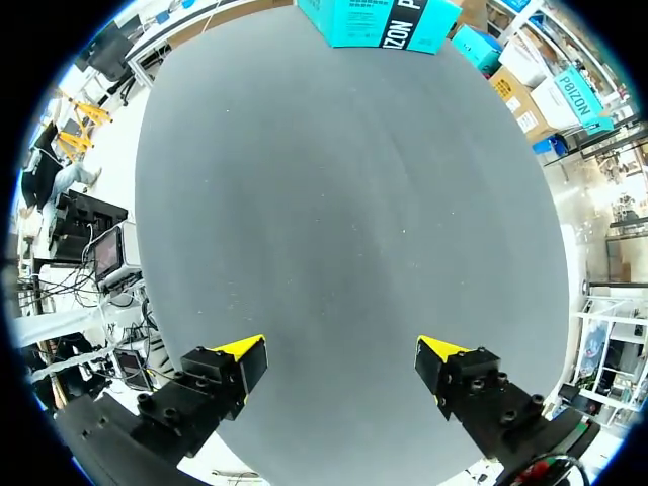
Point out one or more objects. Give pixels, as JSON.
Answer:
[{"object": "shoebox", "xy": [376, 19]}]

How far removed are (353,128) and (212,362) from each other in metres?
0.256

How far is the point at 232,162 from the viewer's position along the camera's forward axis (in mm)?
201

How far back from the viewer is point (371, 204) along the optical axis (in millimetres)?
214

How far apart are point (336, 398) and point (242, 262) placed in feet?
0.580

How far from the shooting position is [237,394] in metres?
0.073

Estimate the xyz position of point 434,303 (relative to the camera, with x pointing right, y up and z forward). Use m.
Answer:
(0.107, -0.050, 0.215)

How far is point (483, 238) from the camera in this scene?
0.744 feet

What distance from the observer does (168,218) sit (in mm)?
190

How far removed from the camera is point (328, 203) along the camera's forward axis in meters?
0.209

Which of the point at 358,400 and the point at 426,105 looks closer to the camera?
the point at 358,400

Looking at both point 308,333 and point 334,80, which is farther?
point 334,80

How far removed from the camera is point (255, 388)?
190mm

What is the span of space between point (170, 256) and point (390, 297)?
249mm

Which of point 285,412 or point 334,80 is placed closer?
point 285,412

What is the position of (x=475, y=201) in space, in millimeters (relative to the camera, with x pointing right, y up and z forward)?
(179, 72, 229)

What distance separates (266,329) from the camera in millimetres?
196

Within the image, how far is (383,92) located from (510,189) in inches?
9.55
